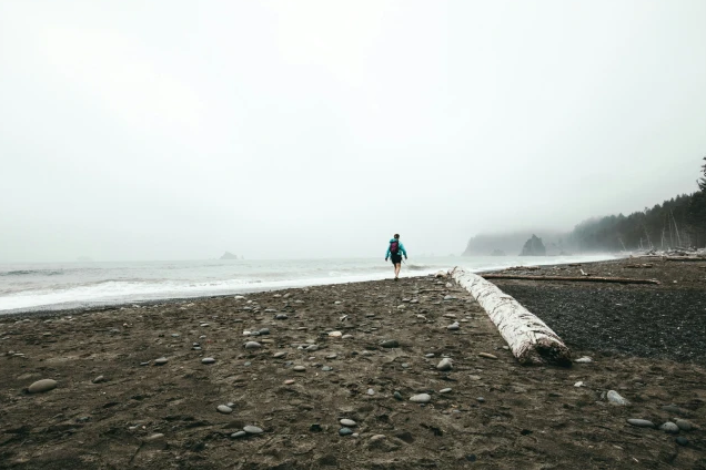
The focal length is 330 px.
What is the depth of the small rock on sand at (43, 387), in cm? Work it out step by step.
Edge pixels: (25, 389), (57, 383)
True size ~ 41.7 cm
Apparent size = sqrt((57 - 25)**2 + (389 - 383)**2) = 33 px
Distance from the camera = focal length * true size / apparent size = 330 * 41.7 / 33 = 417.0 cm
